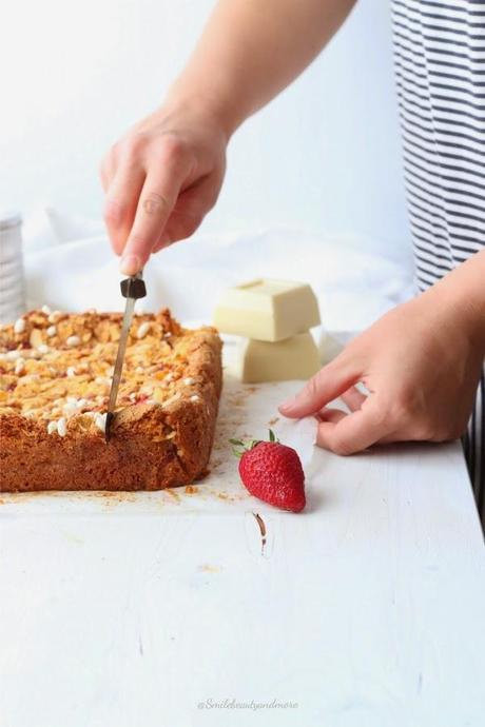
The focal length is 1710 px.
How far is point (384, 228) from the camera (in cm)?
179.7
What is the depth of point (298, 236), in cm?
173.2
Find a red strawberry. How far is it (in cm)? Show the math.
Pixel: (272, 473)
Edges: (237, 439), (303, 508)
Apparent span = √((303 − 237)² + (508 − 439)²) = 95 px
Actual span ≈ 6.4 cm
Distance from the camera = focal length × actual span / apparent span = 1710 × 6.4 / 95 = 115.2 cm
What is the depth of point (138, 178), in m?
1.27
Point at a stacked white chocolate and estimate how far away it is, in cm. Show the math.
Pixel: (272, 329)
Edges: (246, 282), (299, 378)
Apparent span = √((299 − 246)² + (378 − 282)²) = 110 px
Actual span ≈ 9.1 cm
Distance from the camera = focal length × actual span / apparent span = 1710 × 9.1 / 110 = 141.5 cm
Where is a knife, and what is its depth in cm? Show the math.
Pixel: (132, 296)
Edges: (107, 441), (140, 271)
Apparent span = √((140 − 107)² + (441 − 271)²) = 173 px
Actual span ≈ 12.3 cm
Distance from the camera = focal length × actual span / apparent span = 1710 × 12.3 / 173 = 121.6 cm
